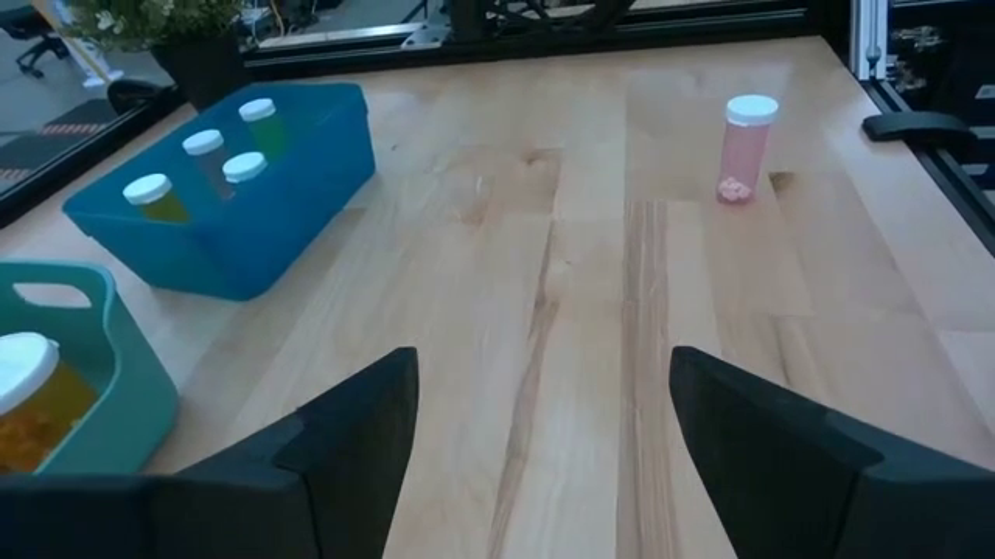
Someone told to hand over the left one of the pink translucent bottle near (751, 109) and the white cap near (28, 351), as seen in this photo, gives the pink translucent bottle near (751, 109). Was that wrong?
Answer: Yes.
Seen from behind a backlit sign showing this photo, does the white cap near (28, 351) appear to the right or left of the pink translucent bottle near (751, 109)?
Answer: Right.
